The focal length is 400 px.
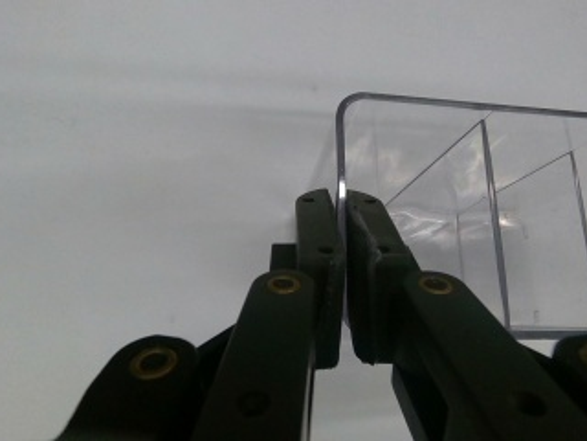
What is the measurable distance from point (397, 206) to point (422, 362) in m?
0.142

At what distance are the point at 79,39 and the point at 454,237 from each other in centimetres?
21.3

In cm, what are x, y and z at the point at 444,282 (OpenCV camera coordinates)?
(2.9, 1.2, 7.4)

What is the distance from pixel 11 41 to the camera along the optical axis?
194 mm

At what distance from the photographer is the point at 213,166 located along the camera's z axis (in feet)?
0.653

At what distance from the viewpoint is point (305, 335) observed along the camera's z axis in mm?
63

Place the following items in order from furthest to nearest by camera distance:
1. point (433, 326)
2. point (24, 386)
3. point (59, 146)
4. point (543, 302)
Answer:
point (543, 302) > point (59, 146) > point (24, 386) > point (433, 326)

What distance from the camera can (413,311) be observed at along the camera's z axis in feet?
0.226

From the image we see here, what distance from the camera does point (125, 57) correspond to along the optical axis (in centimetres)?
20.2

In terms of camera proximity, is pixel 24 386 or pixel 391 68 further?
pixel 391 68

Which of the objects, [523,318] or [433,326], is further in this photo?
[523,318]

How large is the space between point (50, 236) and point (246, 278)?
89 millimetres

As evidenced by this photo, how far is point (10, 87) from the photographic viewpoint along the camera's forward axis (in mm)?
190

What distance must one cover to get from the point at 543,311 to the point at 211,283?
0.578ft

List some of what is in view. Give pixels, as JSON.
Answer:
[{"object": "box", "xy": [507, 212]}]

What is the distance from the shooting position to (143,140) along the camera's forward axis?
0.642 feet

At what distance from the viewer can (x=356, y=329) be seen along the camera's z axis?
0.091 m

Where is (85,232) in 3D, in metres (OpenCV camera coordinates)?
(-0.094, 0.005, 0.183)
